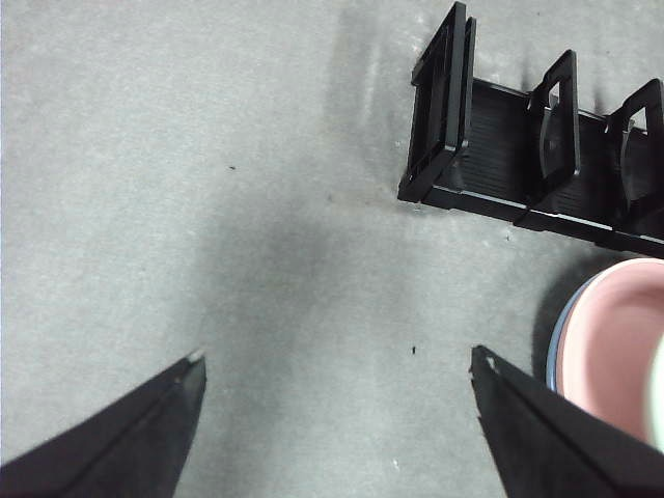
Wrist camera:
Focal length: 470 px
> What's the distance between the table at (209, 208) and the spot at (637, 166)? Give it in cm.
36.4
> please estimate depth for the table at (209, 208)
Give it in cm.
32.5
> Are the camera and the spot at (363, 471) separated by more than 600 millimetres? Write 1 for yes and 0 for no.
0
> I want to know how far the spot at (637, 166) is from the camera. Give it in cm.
41.3
